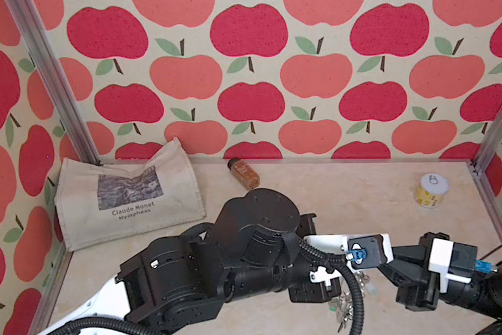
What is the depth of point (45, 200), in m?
1.03
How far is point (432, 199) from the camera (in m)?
1.09
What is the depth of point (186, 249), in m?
0.40
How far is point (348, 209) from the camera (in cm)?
113.1
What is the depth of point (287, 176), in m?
1.21
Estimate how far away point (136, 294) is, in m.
0.38
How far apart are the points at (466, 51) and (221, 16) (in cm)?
61.1
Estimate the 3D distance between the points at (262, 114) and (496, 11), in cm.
61.4
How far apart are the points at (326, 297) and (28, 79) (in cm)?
90.7
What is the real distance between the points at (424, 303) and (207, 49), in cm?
79.2
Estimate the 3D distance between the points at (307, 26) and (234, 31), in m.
0.18
